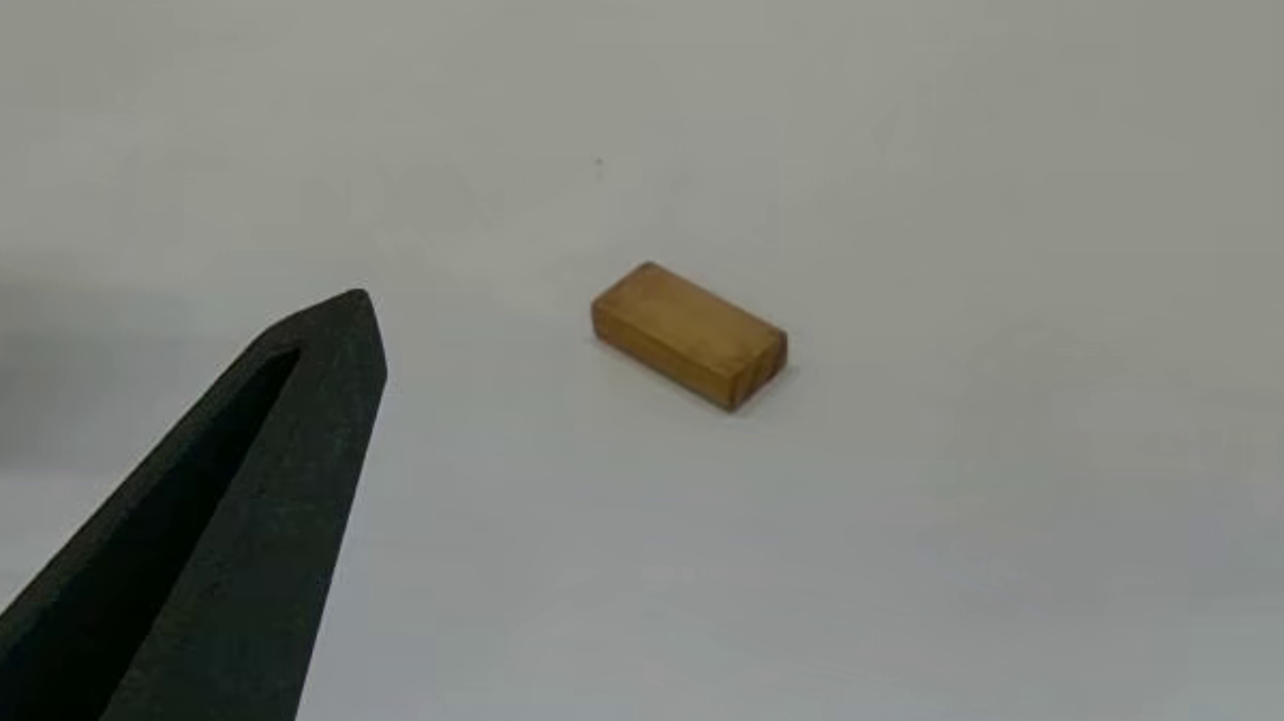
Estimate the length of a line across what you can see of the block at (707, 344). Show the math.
Physical span ≈ 6.1 cm
Edge pixels: (607, 291), (769, 378)
Apparent span = √((769 - 607)² + (378 - 291)²) = 184 px
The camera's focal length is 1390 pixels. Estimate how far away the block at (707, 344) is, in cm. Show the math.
Distance from the camera = focal length × physical span / apparent span = 1390 × 6.1 / 184 = 46.1 cm
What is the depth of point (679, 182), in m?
0.523
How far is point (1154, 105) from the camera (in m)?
0.567
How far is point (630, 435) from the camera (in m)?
0.422
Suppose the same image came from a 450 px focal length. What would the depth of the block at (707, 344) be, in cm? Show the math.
Distance from the camera = focal length × physical span / apparent span = 450 × 6.1 / 184 = 14.9 cm
